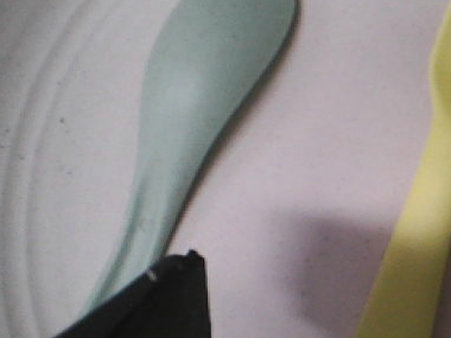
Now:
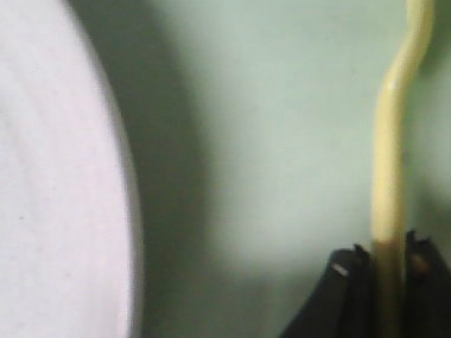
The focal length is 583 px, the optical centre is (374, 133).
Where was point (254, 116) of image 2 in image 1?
out of view
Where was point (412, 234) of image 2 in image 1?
moved
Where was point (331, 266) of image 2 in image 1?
on the gripper
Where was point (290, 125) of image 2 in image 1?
out of view
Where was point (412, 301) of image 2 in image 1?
on the gripper
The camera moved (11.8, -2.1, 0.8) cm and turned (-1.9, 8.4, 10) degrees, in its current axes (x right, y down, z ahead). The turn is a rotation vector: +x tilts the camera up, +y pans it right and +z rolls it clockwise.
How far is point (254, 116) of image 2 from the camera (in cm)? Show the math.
Same point in image 1: out of view, so can't triangulate
Depth by eye ≈ 14.7 cm
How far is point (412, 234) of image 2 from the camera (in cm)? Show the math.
Same point in image 1: it moved, so can't triangulate
Depth by eye ≈ 13.2 cm
